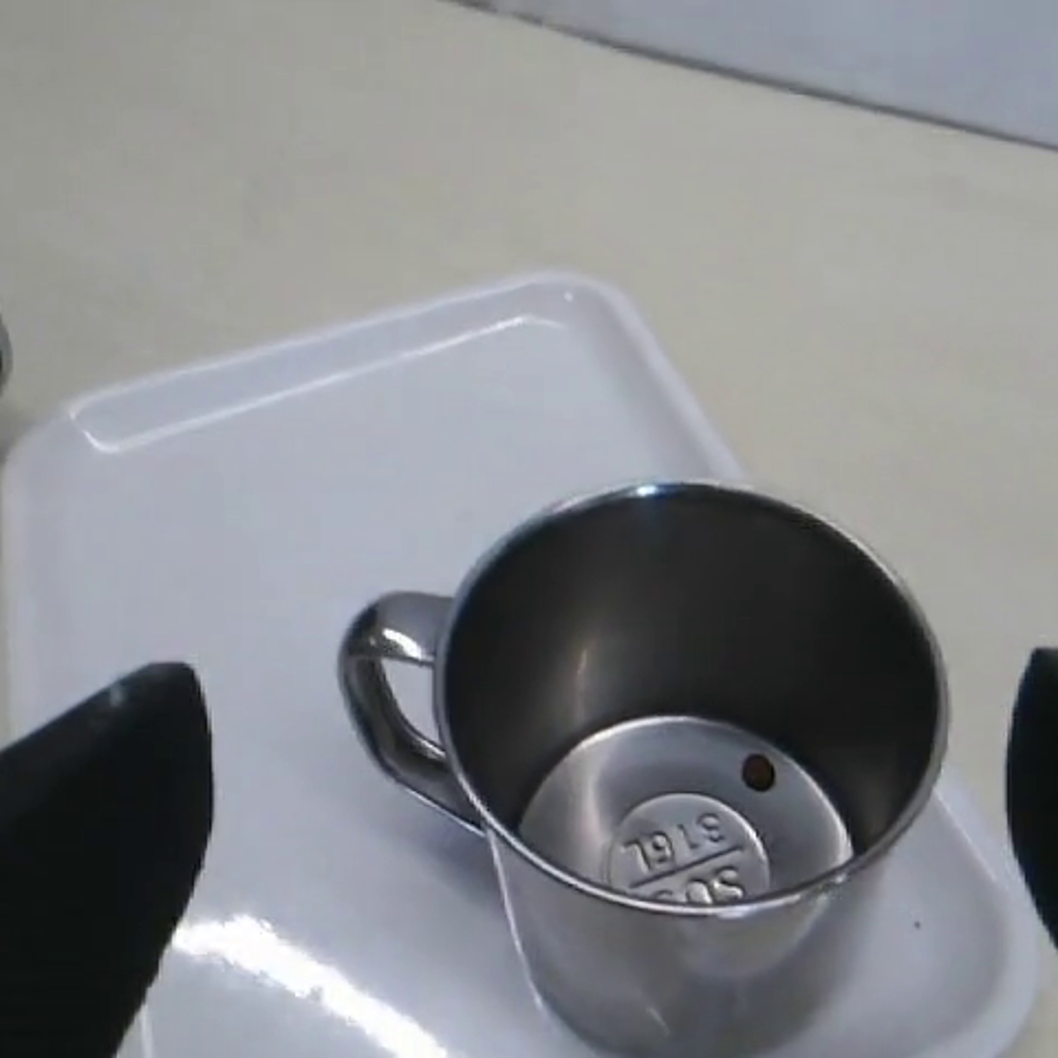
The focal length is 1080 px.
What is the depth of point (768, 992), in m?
0.189
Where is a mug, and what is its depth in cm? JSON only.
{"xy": [693, 715], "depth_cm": 25.0}
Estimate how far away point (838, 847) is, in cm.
23.3
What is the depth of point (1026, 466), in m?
0.311
